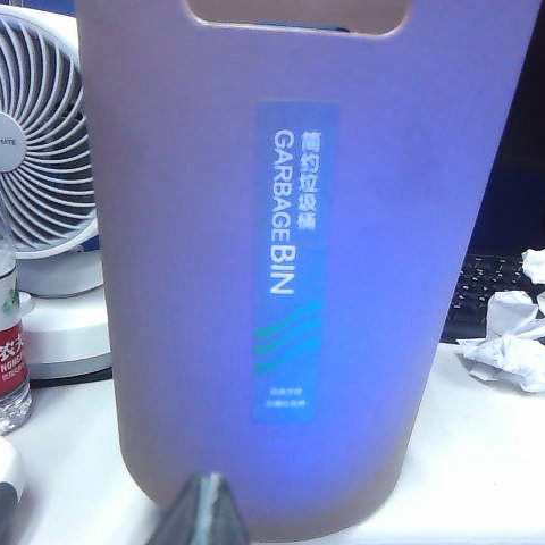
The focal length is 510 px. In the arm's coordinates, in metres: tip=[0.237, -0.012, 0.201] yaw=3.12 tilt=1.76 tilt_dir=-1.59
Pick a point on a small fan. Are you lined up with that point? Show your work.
Small fan: pixel (11, 148)
Going straight down, the gripper lands: below the image
Offset right in the image ≈ -0.183 m
Offset up in the image ≈ 0.328 m
Image right, in the arm's axes = (cos(yaw), sin(yaw)) = (cos(3.12), sin(3.12)) = (-1.000, 0.022)
Image up, in the arm's axes = (-sin(yaw), cos(yaw)) = (-0.022, -1.000)
Move = offset right · image right + offset up · image up = -0.183 · (-1.000, 0.022) + 0.328 · (-0.022, -1.000) = (0.176, -0.332) m
New position = tip + move = (0.237, -0.012) + (0.176, -0.332) = (0.413, -0.344) m
Length of the move = √(0.176² + (-0.332)²) = 0.376 m
Lined up (within 0.02 m)? 0.376 ≥ 0.02, so no
